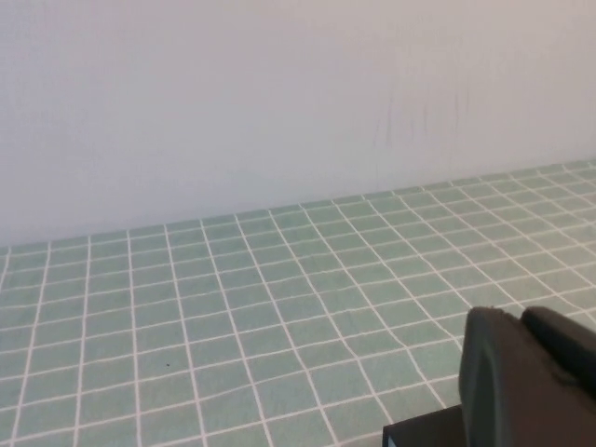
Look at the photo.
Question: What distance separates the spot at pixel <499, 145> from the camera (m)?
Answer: 0.874 m

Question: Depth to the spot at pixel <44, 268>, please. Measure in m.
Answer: 0.694 m

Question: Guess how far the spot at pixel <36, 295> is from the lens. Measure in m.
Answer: 0.641 m

